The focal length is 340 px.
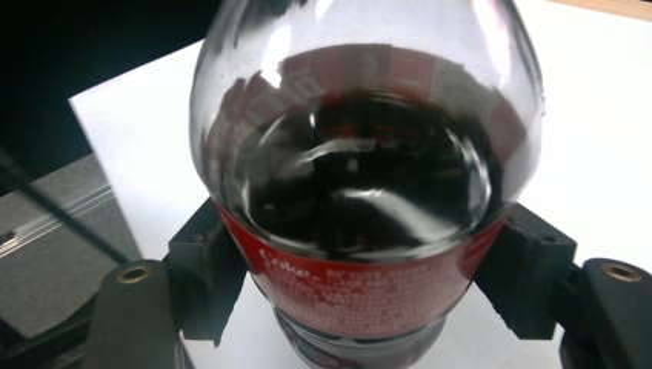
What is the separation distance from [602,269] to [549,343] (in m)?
0.132

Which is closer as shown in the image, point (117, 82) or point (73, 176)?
point (117, 82)

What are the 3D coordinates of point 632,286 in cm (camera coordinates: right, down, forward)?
(5.6, 1.9, 6.0)

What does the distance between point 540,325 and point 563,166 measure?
0.675 ft

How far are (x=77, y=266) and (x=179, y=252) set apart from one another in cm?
133.1

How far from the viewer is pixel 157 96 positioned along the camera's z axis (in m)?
0.380

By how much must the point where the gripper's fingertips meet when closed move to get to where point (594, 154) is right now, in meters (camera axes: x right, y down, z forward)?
(0.186, -0.028, 0.127)

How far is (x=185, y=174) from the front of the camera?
0.286 metres

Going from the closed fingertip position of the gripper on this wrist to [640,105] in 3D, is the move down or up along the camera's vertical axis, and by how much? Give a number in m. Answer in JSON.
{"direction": "up", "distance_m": 0.070}

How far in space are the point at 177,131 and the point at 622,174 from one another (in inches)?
14.40

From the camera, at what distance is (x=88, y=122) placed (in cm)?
36.3

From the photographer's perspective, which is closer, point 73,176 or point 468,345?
point 468,345

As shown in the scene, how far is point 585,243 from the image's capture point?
197mm

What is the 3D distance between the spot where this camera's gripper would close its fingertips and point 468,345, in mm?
115

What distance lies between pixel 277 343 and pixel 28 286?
1321 mm

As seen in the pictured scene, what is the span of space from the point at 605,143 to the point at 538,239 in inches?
9.43

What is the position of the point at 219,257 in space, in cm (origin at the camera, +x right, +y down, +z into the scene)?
(-2.4, 1.7, 7.6)

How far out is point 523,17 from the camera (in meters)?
0.386

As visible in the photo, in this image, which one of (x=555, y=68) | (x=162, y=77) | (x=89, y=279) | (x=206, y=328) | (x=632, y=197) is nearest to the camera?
(x=206, y=328)

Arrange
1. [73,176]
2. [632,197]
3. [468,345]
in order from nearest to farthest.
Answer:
[468,345] → [632,197] → [73,176]

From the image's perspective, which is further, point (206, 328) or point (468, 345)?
point (468, 345)

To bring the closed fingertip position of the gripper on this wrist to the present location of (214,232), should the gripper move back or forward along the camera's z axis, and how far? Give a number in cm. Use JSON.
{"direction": "back", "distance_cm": 3.7}

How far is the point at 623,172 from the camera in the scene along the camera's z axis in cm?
22.6

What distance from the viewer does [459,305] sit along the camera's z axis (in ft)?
0.601

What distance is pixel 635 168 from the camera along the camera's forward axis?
22.7cm

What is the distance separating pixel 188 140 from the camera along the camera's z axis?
12.49 inches

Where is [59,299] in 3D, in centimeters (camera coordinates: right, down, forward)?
(-83.2, 36.0, 103.6)
